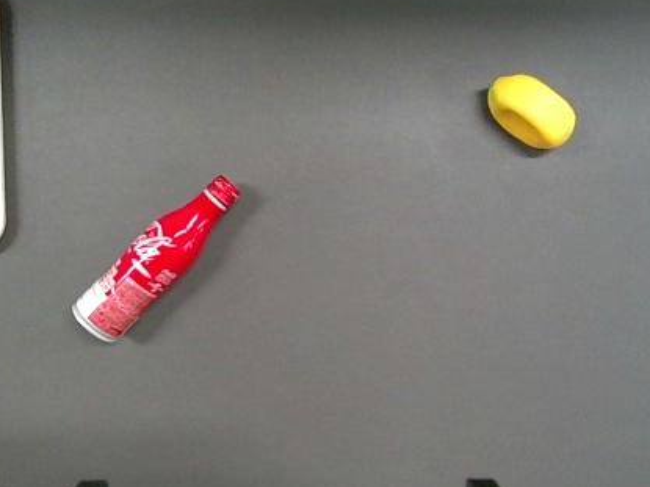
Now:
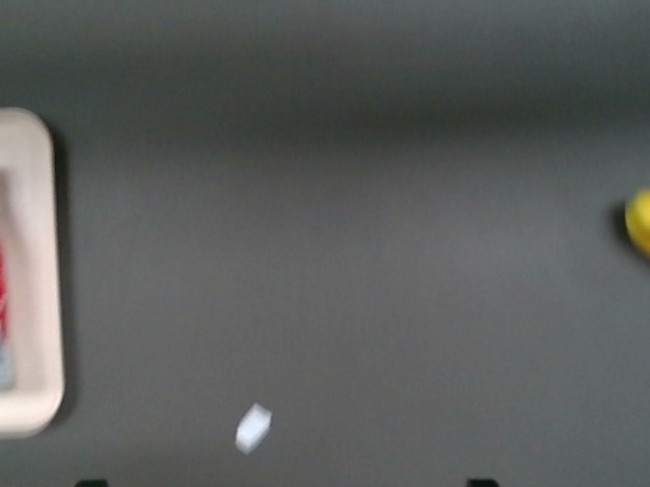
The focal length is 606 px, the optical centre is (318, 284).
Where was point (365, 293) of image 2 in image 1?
[267, 153]
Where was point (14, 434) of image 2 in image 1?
out of view
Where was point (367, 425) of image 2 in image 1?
[263, 265]
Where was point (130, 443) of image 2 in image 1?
[63, 272]
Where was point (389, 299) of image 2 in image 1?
[286, 159]
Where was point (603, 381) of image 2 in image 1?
[463, 238]
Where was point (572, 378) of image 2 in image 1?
[437, 234]
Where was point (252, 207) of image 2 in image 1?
[173, 73]
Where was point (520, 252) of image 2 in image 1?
[401, 125]
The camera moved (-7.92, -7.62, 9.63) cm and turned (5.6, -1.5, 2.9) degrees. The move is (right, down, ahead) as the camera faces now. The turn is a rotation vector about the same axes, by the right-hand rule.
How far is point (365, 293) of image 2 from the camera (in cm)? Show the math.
Match in image 1: (267, 153)
Lens distortion: small
With the camera's turn undone = (267, 153) rotated by (-5.6, 1.5, -2.9) degrees = (279, 216)
Shift in x = 279 - 365 = -86 px
Pixels from centre = 279 - 318 = -39 px
Depth = (focal length * move right - pixels from centre * move ahead) / shift = (606 * (-7.92) - (-39) * 9.63) / (-86) = (-4799.52 - (-375.57)) / (-86) = -4423.95 / (-86) = 51.4 cm
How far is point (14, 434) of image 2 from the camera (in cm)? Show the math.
Match in image 1: out of view, so can't triangulate
Estimated depth ~ 51.3 cm
